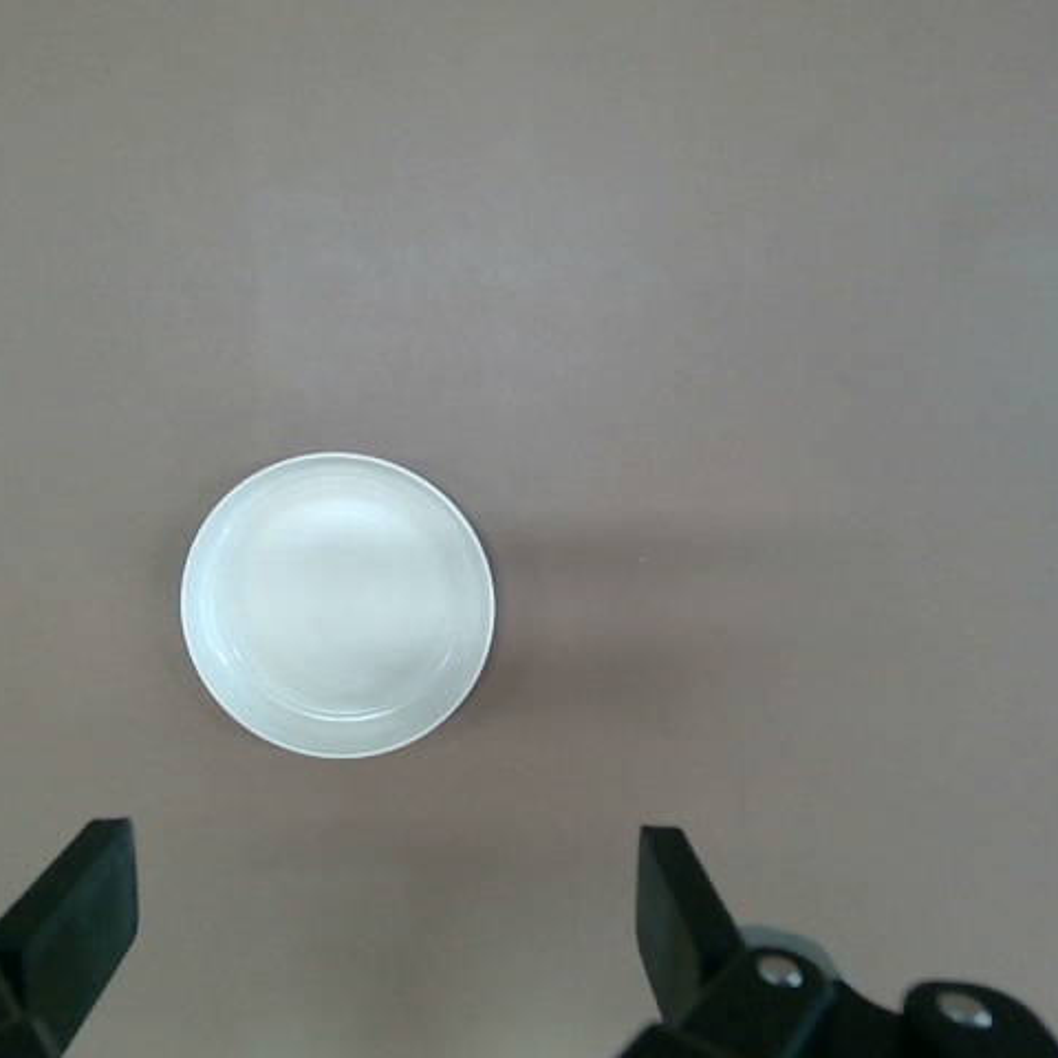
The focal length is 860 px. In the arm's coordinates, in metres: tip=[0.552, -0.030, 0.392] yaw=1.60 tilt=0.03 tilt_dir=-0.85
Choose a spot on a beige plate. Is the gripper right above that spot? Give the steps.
Beige plate: pixel (338, 602)
Spot straight below the gripper: (442, 543)
Offset right in the picture: about -0.068 m
Offset up in the picture: about -0.039 m
Picture right, in the arm's axes = (cos(yaw), sin(yaw)) = (cos(1.60), sin(1.60)) = (-0.029, 1.000)
Picture up, in the arm's axes = (-sin(yaw), cos(yaw)) = (-1.000, -0.029)
Move = offset right * picture right + offset up * picture up = -0.068 * (-0.029, 1.000) + (-0.039) * (-1.000, -0.029) = (0.041, -0.067) m
New position = tip + move = (0.552, -0.030) + (0.041, -0.067) = (0.593, -0.097) m
Length of the move = sqrt(0.041^2 + (-0.067)^2) = 0.079 m
Lined up (within 0.02 m)? 0.079 >= 0.02, so no
